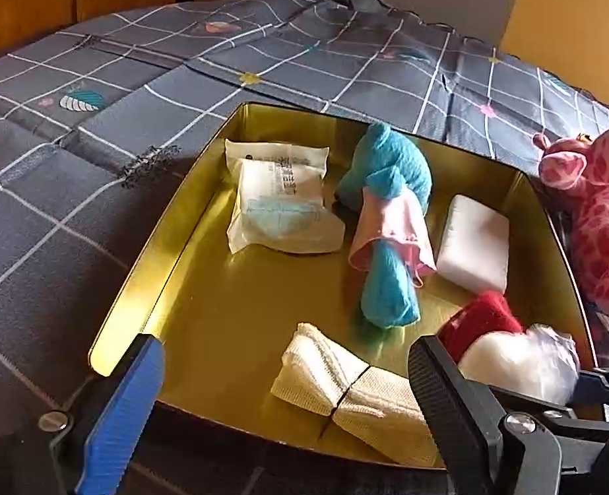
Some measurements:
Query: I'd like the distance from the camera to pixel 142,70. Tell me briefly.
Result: In this image, the depth of pixel 142,70 is roughly 45.8 cm.
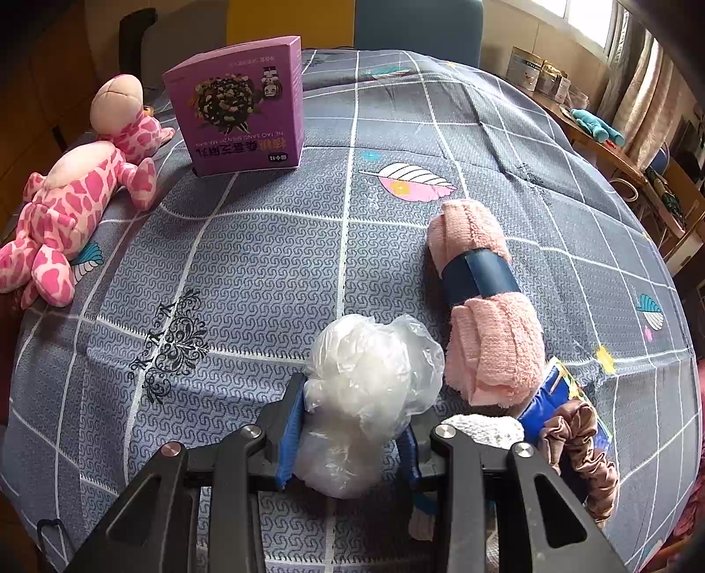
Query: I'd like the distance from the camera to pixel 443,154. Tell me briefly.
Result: In this image, the depth of pixel 443,154 is roughly 23.9 cm.
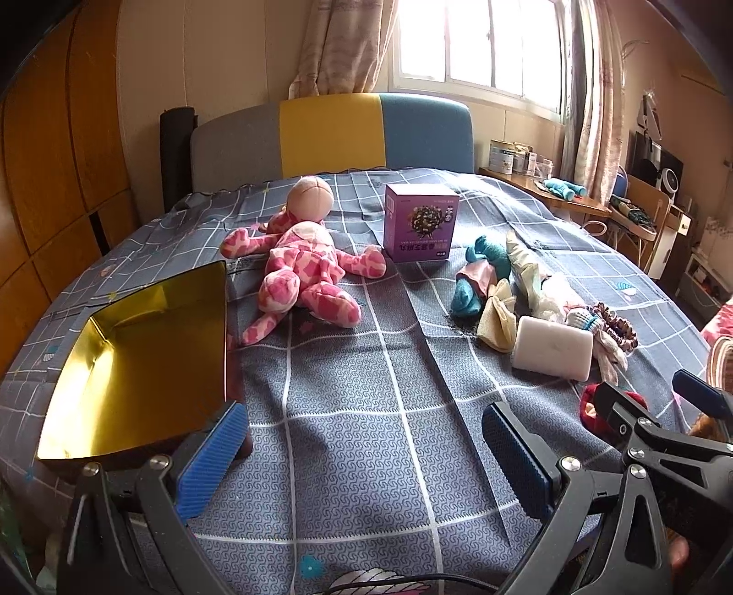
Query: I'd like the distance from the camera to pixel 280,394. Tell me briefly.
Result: In this image, the depth of pixel 280,394 is roughly 24.2 cm.
